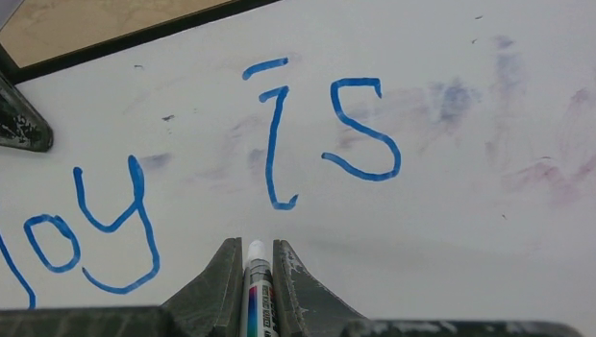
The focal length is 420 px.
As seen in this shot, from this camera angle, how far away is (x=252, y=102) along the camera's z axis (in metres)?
0.19

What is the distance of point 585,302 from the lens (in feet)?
0.83

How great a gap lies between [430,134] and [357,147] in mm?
36

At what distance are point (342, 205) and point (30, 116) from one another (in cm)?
15.0

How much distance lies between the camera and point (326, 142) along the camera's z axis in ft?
0.66

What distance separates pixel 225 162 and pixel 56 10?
582mm

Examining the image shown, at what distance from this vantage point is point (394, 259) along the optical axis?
0.23 meters

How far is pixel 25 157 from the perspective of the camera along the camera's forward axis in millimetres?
183

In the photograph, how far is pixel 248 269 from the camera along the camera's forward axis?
0.12m

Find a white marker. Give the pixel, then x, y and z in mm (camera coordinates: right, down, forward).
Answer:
(258, 326), at (-9, 36, 94)

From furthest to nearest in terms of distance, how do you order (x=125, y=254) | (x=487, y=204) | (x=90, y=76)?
(x=487, y=204)
(x=125, y=254)
(x=90, y=76)

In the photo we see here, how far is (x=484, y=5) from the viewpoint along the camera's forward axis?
0.19 meters

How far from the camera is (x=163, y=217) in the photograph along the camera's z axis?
20.1 cm

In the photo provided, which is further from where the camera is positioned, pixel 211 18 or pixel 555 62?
pixel 555 62

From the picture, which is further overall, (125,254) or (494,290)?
(494,290)

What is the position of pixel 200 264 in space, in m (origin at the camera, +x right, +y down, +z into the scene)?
(-0.051, 0.050, 0.212)

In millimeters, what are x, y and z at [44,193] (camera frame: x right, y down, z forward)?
(-121, 12, 189)

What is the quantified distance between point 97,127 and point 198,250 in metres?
0.08
